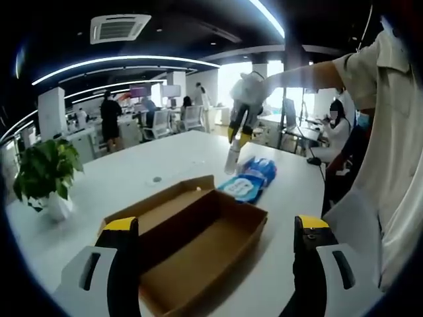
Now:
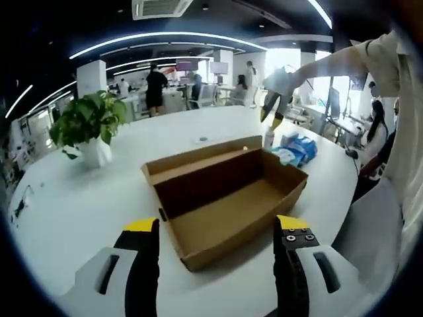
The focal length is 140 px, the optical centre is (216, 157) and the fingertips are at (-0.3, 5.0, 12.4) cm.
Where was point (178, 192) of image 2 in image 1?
[140, 251]
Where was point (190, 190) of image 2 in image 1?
[151, 247]
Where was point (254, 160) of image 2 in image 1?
[209, 202]
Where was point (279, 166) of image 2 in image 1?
[235, 206]
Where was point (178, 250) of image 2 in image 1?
[155, 313]
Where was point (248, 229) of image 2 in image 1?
[220, 276]
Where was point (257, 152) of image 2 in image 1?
[211, 193]
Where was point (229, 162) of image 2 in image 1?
[184, 211]
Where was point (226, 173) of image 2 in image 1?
[182, 223]
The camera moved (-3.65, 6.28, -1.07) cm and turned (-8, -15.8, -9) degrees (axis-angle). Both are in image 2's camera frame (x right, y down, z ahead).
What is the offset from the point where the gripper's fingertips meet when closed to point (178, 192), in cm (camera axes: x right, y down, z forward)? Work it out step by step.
Match in image 1: (140, 251)
Lens distortion: too large to triangulate
Depth by eye ~ 27.4 cm
Right of the camera ~ -7.8 cm
Down from the camera ~ 7.3 cm
From the fingertips = (right, down, depth) - fingertips = (-7.8, 7.3, 27.4) - (-0.3, 5.0, 12.4) = (-7.5, 2.3, 15.0) cm
Would closing now pinch that exact spot? no
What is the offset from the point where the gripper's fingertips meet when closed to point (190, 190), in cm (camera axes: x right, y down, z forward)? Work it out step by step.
Match in image 1: (151, 247)
Lens distortion: too large to triangulate
Depth by eye ~ 28.9 cm
Right of the camera ~ -5.6 cm
Down from the camera ~ 7.1 cm
From the fingertips = (right, down, depth) - fingertips = (-5.6, 7.1, 28.9) - (-0.3, 5.0, 12.4) = (-5.3, 2.1, 16.5) cm
Would closing now pinch that exact spot? no
